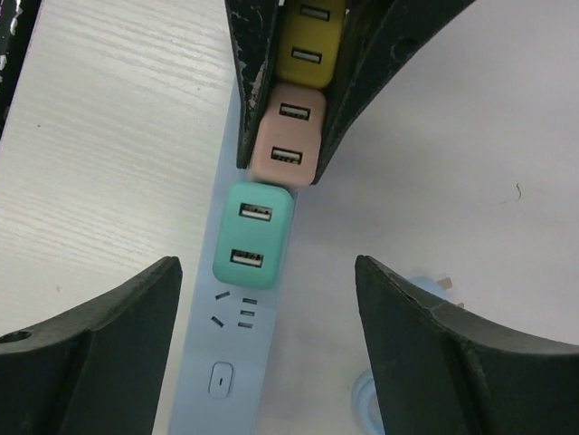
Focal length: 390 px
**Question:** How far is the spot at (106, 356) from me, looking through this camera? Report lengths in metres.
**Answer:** 0.079 metres

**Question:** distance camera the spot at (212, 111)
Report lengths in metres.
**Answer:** 0.225 metres

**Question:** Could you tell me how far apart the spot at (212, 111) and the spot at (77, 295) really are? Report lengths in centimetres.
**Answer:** 13.2 centimetres

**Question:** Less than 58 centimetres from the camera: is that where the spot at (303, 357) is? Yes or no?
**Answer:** yes

